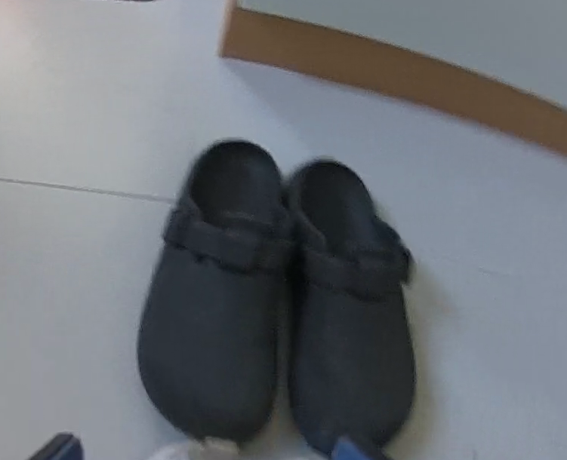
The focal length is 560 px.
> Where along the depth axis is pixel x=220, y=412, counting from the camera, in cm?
about 40.1 centimeters
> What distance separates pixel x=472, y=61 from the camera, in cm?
about 64.3 centimeters
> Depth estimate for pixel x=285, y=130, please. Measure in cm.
about 64.2 centimeters
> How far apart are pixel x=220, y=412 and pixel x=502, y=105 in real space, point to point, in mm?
about 559 millimeters
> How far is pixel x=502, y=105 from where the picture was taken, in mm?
about 712 millimeters
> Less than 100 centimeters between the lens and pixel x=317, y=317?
yes
